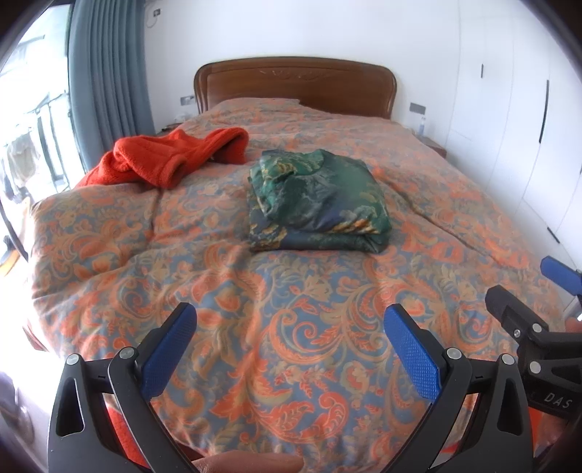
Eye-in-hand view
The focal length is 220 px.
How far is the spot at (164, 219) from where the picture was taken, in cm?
It's roughly 46.1 centimeters from the lens.
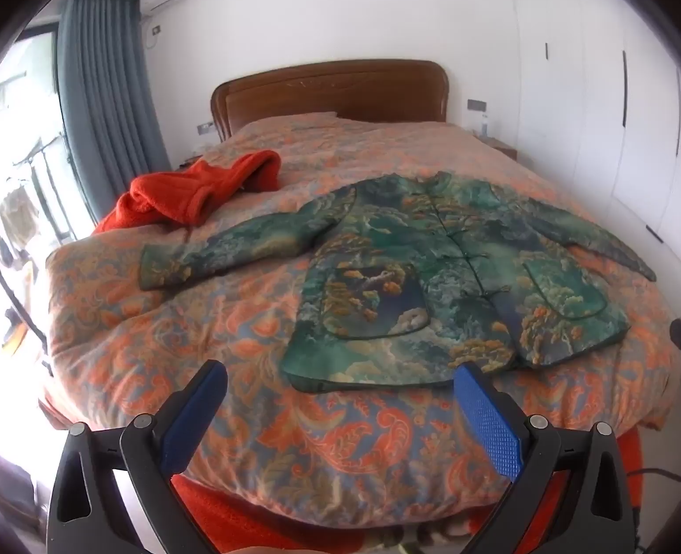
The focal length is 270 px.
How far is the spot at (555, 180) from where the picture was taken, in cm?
It's roughly 165.4 centimeters from the lens.
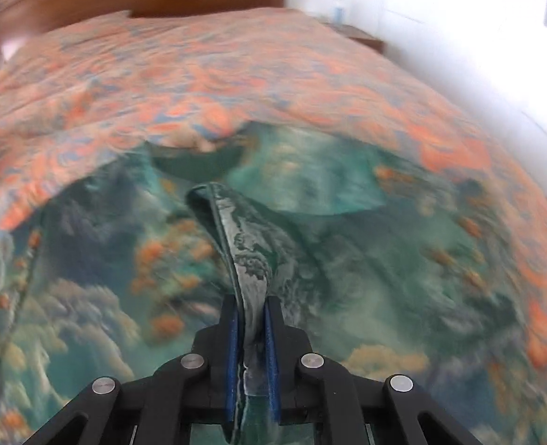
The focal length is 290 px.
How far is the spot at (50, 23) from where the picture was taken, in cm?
It's roughly 101.7 centimeters from the lens.
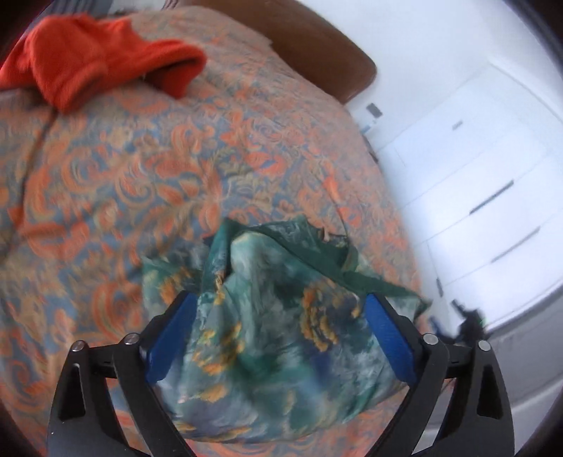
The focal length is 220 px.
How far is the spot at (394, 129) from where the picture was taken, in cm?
It's roughly 203.9 centimeters from the lens.
